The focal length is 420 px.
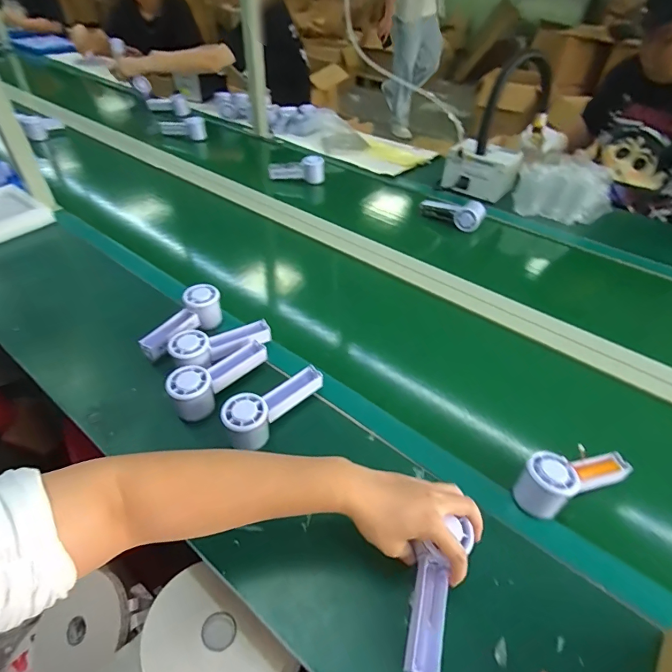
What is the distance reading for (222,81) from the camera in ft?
5.641

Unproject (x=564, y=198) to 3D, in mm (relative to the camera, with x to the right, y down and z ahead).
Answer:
(580, -350, 1079)

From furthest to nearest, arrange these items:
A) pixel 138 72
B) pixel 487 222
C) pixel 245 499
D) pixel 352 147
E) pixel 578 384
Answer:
pixel 138 72
pixel 352 147
pixel 578 384
pixel 487 222
pixel 245 499

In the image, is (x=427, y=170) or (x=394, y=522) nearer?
(x=394, y=522)

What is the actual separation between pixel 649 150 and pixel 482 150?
524 millimetres

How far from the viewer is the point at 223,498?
39.7cm

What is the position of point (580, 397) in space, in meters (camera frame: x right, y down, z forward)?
(0.698, 0.175, 1.210)

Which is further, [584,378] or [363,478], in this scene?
[584,378]

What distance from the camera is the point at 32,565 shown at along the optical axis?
29.3 cm

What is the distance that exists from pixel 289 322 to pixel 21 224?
0.875 m

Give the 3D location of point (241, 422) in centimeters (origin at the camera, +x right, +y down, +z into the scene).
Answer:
(-11.9, 10.8, 53.0)

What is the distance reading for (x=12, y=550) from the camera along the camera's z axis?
286mm

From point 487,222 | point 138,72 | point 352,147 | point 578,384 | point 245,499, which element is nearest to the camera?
point 245,499

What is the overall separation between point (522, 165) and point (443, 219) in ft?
0.934

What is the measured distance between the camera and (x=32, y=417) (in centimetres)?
108.3

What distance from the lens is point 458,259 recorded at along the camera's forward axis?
4.515 feet

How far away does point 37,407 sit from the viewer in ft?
3.563

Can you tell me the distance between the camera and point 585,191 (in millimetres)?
1039

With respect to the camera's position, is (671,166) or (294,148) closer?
(671,166)

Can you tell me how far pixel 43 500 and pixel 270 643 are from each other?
14.87 inches

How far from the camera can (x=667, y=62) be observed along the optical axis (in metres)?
1.058

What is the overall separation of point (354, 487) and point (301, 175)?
102.9cm

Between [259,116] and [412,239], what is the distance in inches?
29.23
